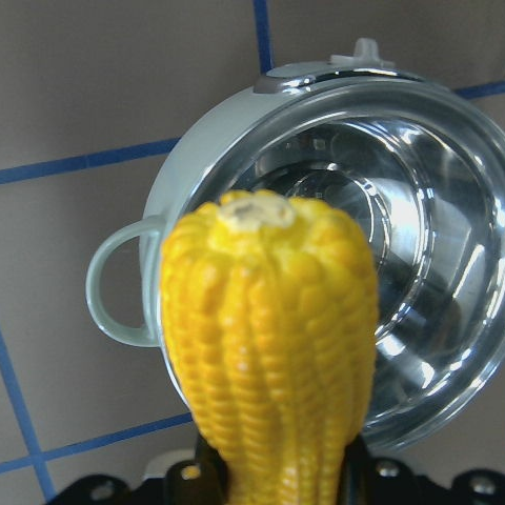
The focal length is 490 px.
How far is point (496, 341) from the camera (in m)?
0.325
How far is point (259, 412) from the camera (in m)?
0.114
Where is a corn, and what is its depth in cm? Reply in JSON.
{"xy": [268, 283], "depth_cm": 10.4}
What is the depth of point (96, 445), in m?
0.428
